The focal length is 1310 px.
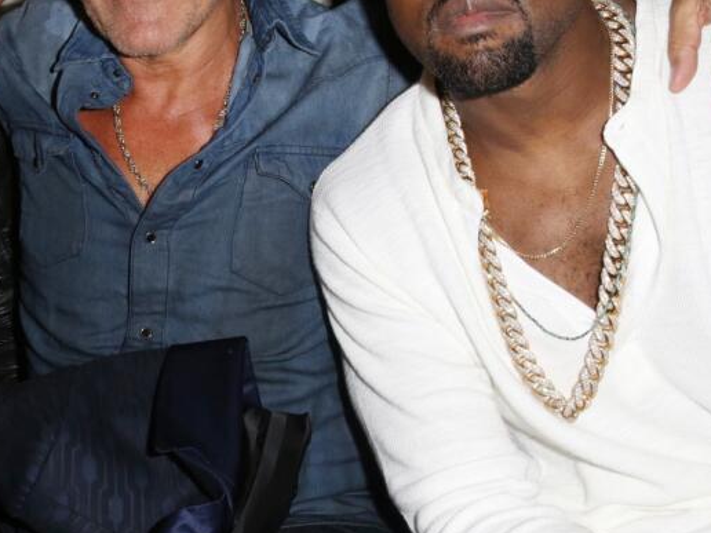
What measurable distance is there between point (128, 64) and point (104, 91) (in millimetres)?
65

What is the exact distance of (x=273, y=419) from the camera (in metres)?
1.76

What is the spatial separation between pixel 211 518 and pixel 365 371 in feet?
0.95

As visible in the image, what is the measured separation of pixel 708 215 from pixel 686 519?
386 millimetres

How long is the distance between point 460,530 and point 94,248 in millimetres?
727

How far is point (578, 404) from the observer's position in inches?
66.6

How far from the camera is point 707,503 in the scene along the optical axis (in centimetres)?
170

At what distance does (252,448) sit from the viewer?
1.75 meters

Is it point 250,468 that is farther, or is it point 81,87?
point 81,87

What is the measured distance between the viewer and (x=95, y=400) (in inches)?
69.7

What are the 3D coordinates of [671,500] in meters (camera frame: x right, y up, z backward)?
(0.40, -0.30, -1.72)

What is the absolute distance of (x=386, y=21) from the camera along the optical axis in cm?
213

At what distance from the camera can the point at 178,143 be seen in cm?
205

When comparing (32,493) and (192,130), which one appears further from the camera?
(192,130)

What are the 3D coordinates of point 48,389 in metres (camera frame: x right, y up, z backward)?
(-0.42, -0.17, -1.77)

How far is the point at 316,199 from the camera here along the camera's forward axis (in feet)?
6.18

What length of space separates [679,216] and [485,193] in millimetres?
273

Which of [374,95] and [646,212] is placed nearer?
[646,212]

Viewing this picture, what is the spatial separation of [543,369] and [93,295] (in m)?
0.71

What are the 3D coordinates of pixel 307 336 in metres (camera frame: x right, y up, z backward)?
(-0.07, -0.11, -2.00)

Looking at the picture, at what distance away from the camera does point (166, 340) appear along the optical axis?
6.44ft
